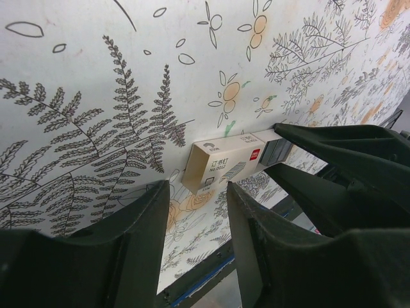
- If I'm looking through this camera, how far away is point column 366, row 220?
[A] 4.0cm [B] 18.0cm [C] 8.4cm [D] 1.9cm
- [B]
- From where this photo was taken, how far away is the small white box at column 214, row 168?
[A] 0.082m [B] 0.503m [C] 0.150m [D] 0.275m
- [C]
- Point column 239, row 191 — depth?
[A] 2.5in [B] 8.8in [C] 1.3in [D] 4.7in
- [D]
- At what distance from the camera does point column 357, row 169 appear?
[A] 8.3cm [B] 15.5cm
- [B]
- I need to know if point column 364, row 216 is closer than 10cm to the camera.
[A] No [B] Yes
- [A]
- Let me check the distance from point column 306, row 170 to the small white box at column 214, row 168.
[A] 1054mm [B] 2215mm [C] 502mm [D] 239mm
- [D]
